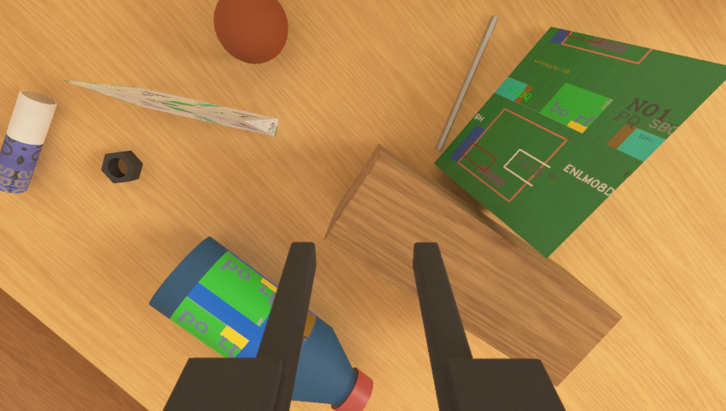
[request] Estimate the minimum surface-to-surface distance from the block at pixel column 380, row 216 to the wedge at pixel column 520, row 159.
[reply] 0.4 centimetres.
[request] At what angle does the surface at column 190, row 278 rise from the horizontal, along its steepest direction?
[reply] 32°.
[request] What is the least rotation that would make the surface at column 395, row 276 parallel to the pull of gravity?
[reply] 90°.
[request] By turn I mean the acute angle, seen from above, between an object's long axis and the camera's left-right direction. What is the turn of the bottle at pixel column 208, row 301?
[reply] 40°.
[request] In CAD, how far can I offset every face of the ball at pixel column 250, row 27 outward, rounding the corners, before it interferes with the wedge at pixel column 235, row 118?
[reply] 2.8 centimetres.
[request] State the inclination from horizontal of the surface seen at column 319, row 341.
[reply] 65°.
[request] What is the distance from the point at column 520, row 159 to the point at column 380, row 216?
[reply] 8.3 centimetres.
